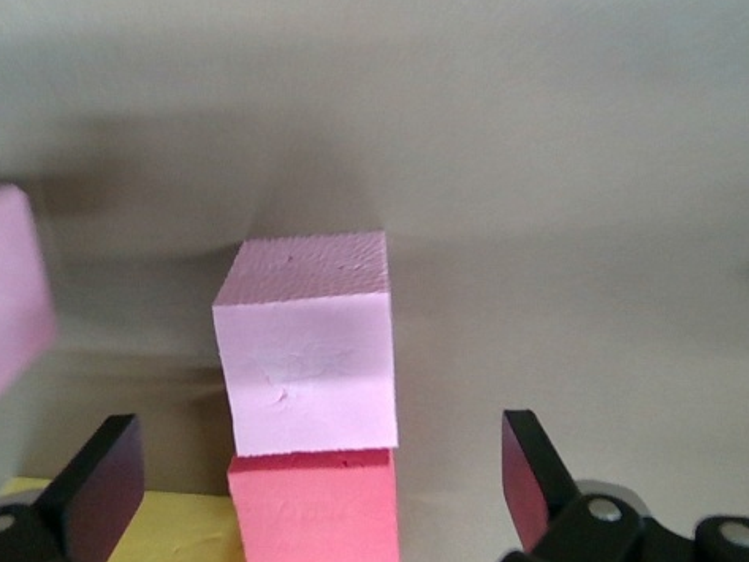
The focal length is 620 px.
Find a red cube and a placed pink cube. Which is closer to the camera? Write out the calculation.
Red cube: pixel (314, 516), depth ≈ 23.3 cm
Placed pink cube: pixel (307, 339), depth ≈ 20.5 cm
Compare the depths: 20.5 < 23.3
Answer: placed pink cube
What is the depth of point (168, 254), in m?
0.257
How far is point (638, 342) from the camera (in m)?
0.270
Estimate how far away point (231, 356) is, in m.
0.207
